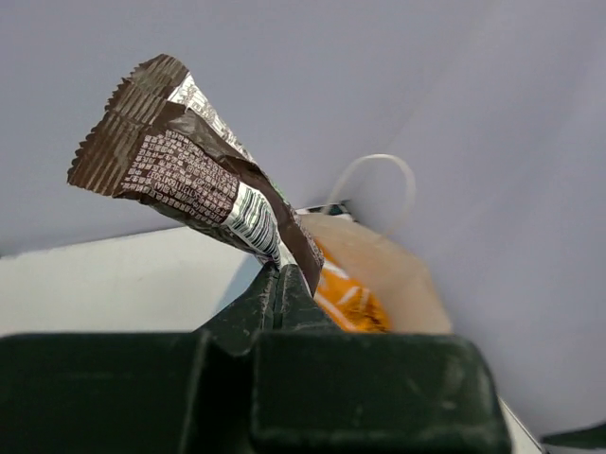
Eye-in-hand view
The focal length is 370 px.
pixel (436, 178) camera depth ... 79 cm
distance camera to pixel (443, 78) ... 75 cm
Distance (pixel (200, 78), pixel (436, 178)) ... 54 cm
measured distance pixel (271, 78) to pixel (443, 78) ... 41 cm
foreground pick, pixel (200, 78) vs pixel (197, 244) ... pixel (200, 78)
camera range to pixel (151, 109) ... 10 cm
